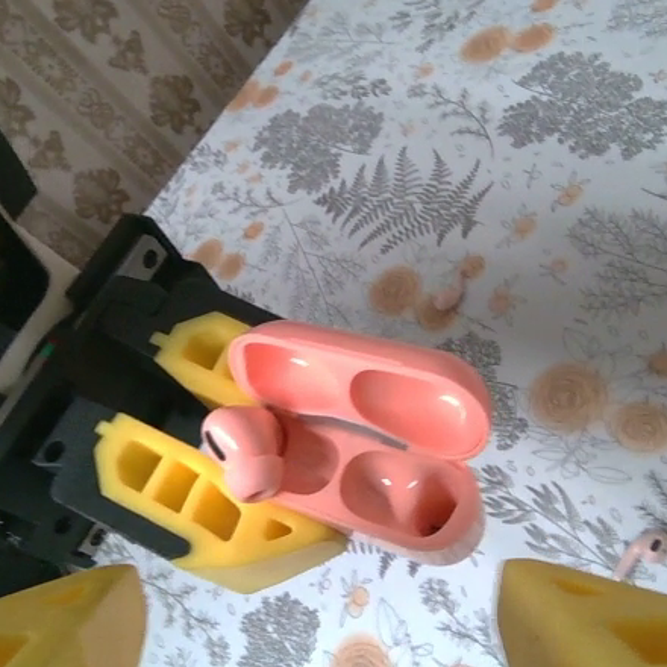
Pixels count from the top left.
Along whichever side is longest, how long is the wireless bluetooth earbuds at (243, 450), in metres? 0.02 m.
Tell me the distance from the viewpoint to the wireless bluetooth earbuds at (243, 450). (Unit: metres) Approximately 0.13 m.
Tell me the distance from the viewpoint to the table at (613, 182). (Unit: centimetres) The camera is 38 cm from the table at (613, 182).
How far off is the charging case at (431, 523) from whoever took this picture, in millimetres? It's 124 mm away.
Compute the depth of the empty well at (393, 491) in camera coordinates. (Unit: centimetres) That's 13 cm.
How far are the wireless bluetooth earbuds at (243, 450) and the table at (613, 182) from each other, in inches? Straight line: 14 in.
